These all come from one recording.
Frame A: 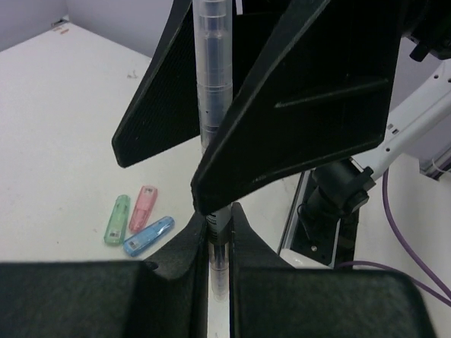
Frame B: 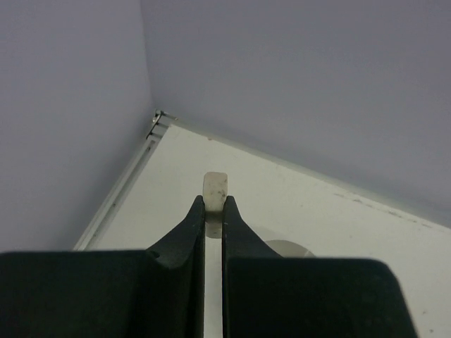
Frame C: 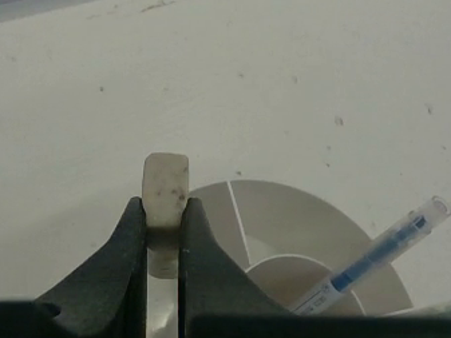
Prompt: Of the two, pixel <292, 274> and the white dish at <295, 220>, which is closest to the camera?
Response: pixel <292, 274>

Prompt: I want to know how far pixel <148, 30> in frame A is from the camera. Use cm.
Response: approx. 76.1cm

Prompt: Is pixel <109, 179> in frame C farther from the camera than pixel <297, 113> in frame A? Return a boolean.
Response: true

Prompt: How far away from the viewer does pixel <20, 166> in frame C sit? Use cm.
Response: approx. 30.9cm

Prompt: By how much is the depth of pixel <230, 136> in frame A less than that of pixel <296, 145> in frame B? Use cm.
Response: 47.2cm

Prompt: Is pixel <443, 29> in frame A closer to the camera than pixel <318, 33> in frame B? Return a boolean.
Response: true

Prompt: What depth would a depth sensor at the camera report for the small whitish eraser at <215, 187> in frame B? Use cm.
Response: approx. 13.3cm

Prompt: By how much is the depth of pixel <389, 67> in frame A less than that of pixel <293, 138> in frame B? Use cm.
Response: 43.9cm

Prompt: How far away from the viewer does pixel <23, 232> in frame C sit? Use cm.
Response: approx. 29.4cm

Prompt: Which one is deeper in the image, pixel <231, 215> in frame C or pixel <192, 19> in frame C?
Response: pixel <192, 19> in frame C

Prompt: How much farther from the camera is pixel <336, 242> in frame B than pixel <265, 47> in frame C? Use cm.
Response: 9.4cm

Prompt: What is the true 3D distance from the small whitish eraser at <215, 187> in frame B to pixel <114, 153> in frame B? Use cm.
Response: approx. 42.0cm

